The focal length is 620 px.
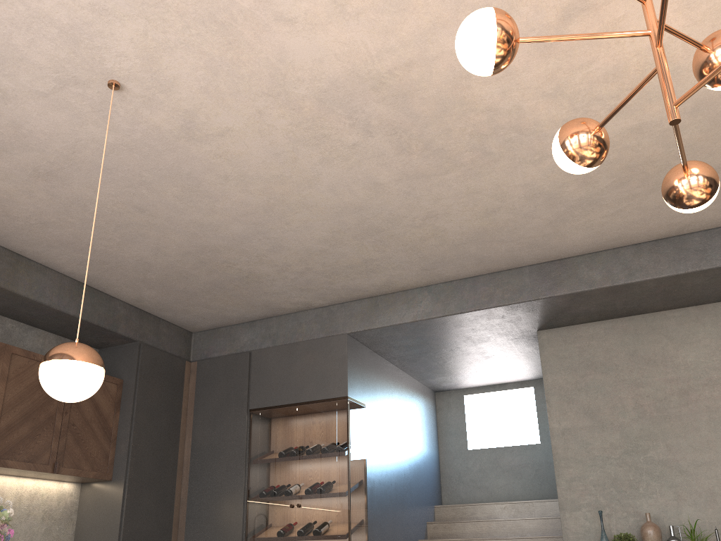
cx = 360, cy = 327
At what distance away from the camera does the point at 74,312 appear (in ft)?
16.2

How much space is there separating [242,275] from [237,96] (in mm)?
2097

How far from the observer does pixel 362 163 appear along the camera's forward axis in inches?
141

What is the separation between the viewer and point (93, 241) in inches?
174

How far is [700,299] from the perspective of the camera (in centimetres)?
486

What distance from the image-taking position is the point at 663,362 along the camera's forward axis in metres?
4.97

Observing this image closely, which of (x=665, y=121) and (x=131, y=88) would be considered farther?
(x=665, y=121)

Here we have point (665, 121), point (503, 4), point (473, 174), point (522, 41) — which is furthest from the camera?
point (473, 174)

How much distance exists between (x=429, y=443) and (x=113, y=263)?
3.91m

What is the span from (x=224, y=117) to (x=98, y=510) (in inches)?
139

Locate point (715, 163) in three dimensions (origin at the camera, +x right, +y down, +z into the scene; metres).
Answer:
(2.09, -0.97, 3.66)

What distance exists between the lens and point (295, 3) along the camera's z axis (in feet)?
8.36

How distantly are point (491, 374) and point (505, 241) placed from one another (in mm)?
2548

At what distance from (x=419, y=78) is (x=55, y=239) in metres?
2.86

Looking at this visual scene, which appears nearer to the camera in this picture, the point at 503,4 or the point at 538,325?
the point at 503,4

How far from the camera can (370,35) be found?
2.71m

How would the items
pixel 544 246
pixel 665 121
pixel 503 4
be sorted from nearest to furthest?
pixel 503 4
pixel 665 121
pixel 544 246

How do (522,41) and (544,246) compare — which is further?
(544,246)

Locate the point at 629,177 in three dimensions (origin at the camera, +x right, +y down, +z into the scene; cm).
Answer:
(164, -91, 379)

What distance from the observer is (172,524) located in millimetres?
5505

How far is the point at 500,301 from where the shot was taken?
16.2 feet

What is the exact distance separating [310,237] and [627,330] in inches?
109

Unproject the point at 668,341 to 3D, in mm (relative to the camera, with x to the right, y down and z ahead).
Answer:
(2479, 111, 5004)
